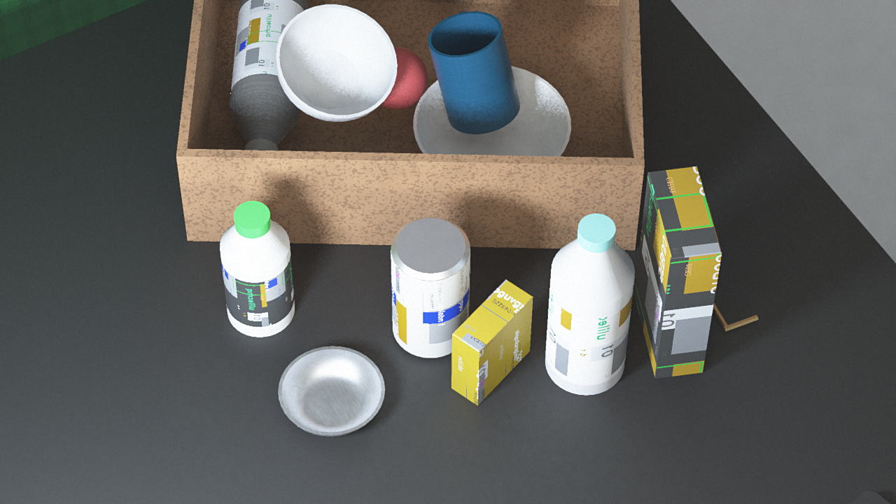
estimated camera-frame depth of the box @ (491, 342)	2.01 m
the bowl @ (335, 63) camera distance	2.21 m
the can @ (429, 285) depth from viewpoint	2.00 m
